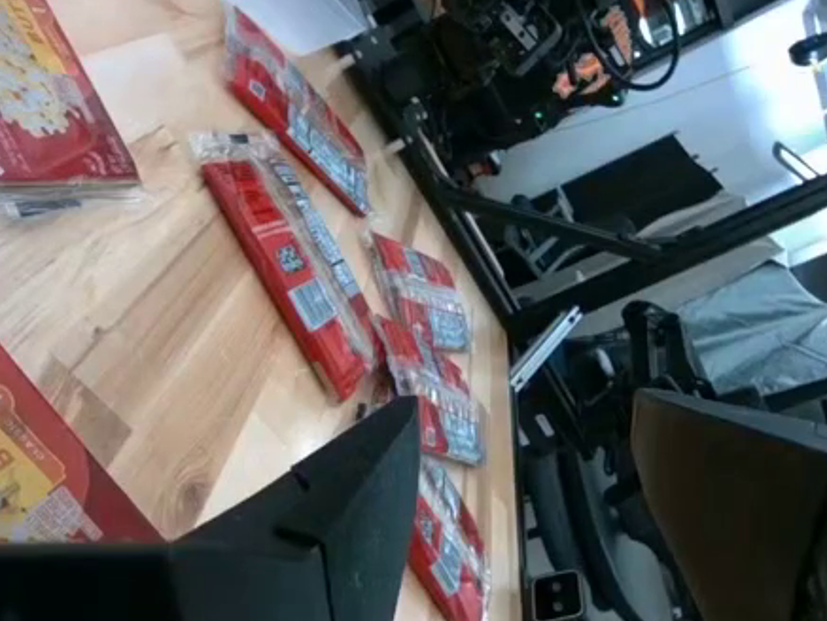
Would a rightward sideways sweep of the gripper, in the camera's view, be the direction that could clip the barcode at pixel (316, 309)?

no

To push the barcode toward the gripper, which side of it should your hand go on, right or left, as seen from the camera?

left

